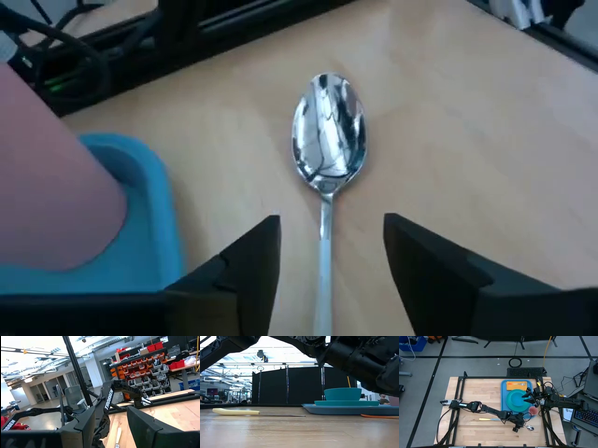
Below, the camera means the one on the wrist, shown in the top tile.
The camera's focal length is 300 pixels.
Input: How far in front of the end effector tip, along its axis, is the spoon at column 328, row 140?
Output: The spoon at column 328, row 140: 2.2 inches.
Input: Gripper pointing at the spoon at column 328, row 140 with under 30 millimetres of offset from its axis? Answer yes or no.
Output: yes
